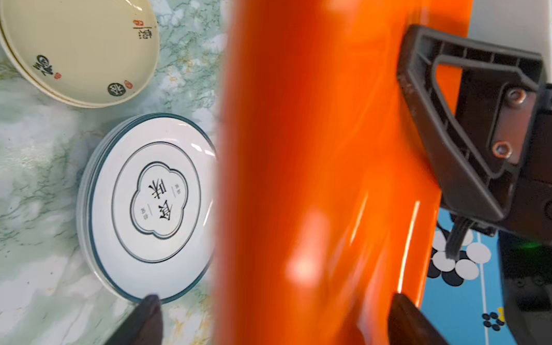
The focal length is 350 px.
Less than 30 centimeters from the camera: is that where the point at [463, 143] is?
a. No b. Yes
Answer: b. Yes
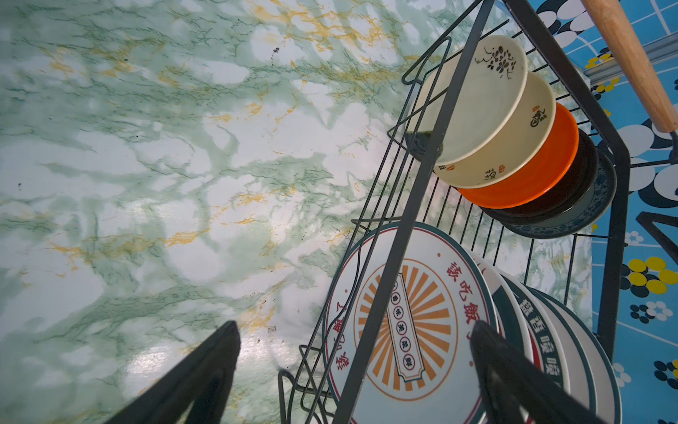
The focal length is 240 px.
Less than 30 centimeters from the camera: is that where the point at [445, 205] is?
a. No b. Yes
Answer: a. No
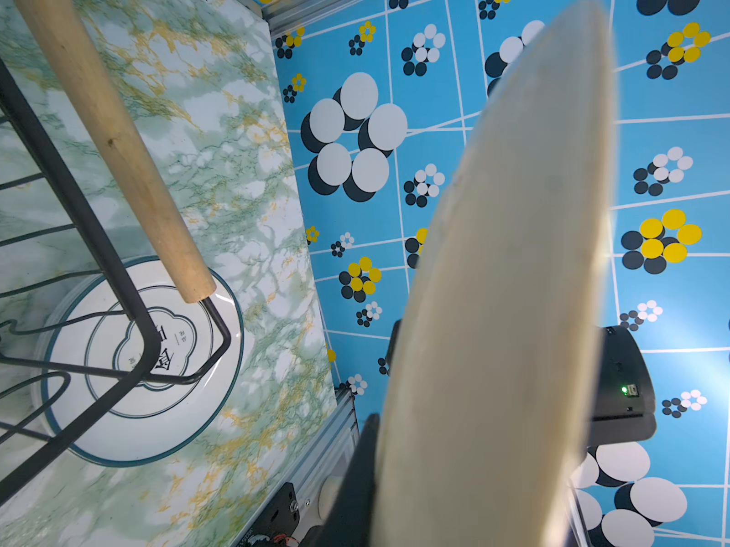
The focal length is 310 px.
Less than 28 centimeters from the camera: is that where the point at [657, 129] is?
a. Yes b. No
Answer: b. No
